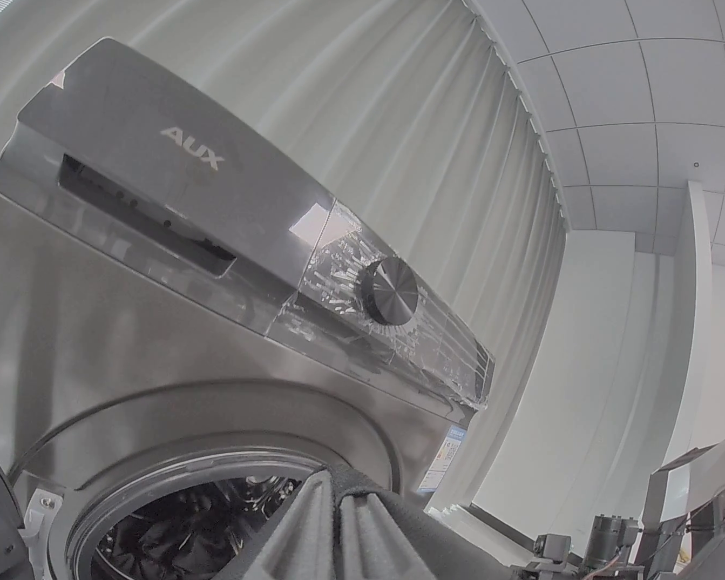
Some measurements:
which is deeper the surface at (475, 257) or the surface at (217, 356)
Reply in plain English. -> The surface at (475, 257).
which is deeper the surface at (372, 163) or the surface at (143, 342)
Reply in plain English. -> The surface at (372, 163).
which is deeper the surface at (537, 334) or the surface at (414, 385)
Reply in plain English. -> The surface at (537, 334).
